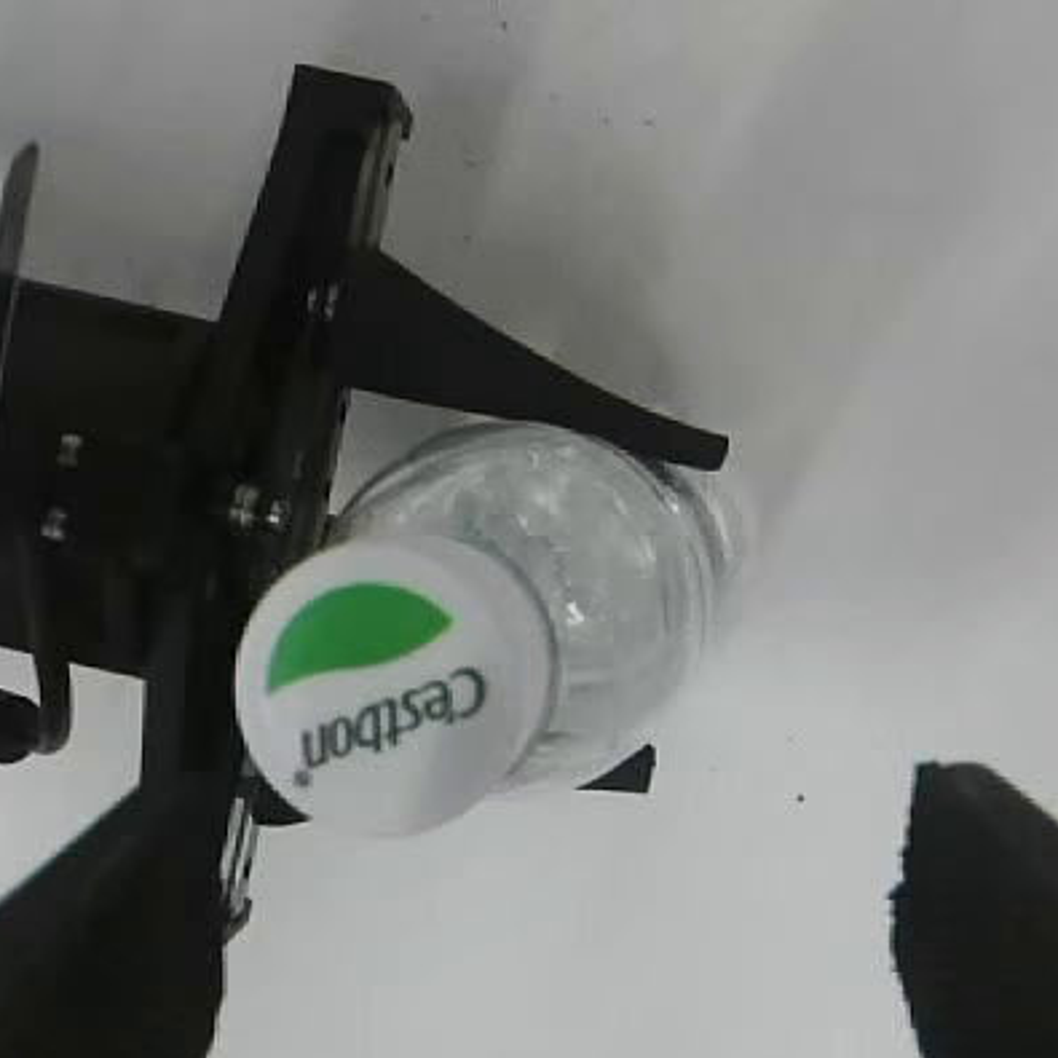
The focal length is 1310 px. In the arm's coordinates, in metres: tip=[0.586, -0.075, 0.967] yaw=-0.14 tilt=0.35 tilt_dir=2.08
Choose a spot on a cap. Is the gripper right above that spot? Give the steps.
Cap: pixel (387, 684)
Going straight down, the gripper lands at: (690, 647)
Gap right in the picture ~ -0.024 m
Gap up in the picture ~ 0.012 m, ignoring height (the point only appears below the landing spot because of the viewpoint)
Picture right, in the arm's axes = (cos(yaw), sin(yaw)) = (cos(-0.14), sin(-0.14)) = (0.990, -0.140)
Picture up, in the arm's axes = (-sin(yaw), cos(yaw)) = (0.140, 0.990)
Move = gap right * picture right + gap up * picture up = -0.024 * (0.990, -0.140) + 0.012 * (0.140, 0.990) = (-0.022, 0.015) m
New position = tip + move = (0.586, -0.075) + (-0.022, 0.015) = (0.564, -0.060) m
Length of the move = sqrt((-0.022)**2 + 0.015**2) = 0.027 m
Lined up (within 0.02 m)? 0.027 >= 0.02, so no
